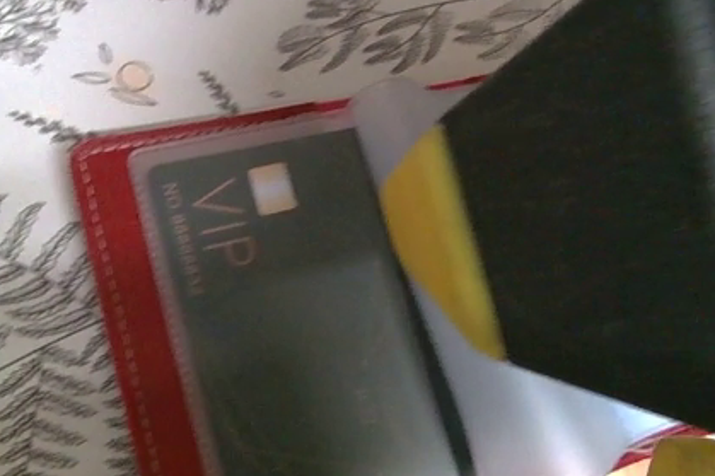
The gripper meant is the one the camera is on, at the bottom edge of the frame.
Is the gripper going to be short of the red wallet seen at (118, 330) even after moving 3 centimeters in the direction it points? Yes
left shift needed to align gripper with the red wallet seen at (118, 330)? Yes
